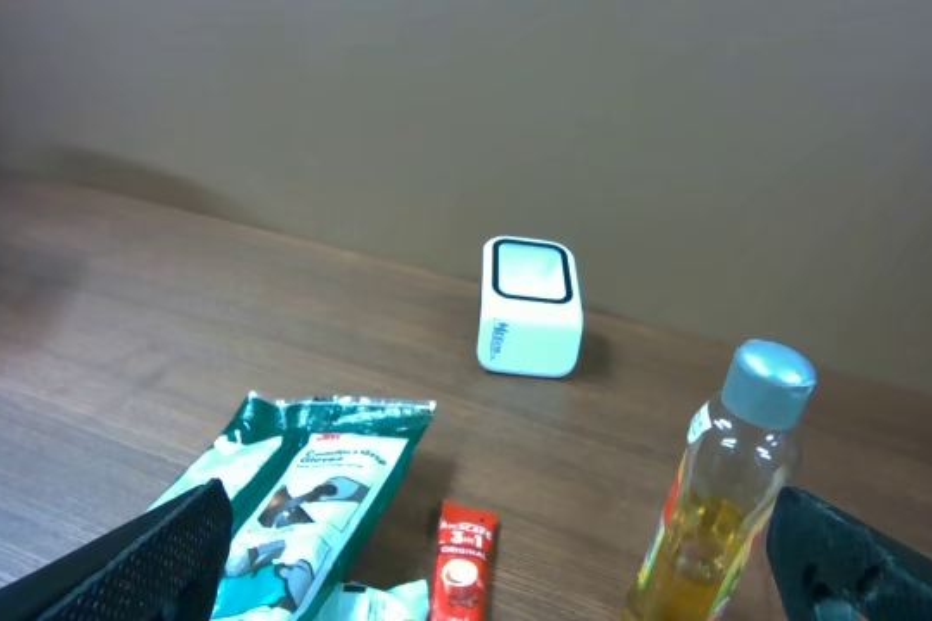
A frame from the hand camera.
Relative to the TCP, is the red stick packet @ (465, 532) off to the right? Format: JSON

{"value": false}

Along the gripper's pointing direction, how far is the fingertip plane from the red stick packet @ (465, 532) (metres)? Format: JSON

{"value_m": 0.160}

